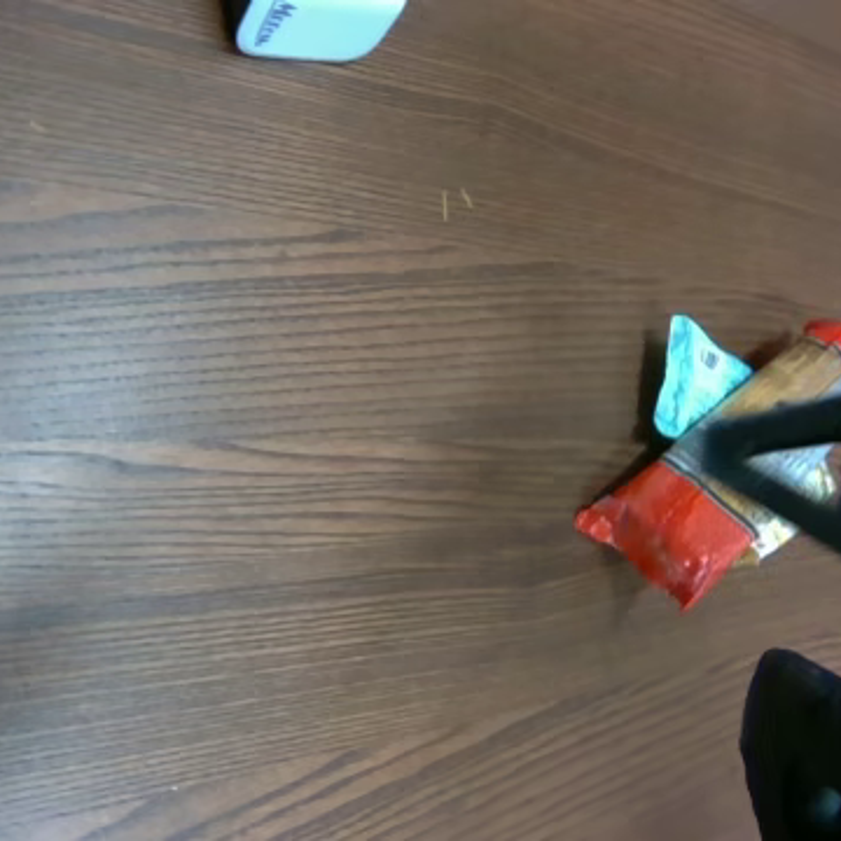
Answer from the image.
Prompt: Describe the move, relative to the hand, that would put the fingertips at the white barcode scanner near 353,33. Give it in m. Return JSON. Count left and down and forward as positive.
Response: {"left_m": -0.012, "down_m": -0.081, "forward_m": 0.392}

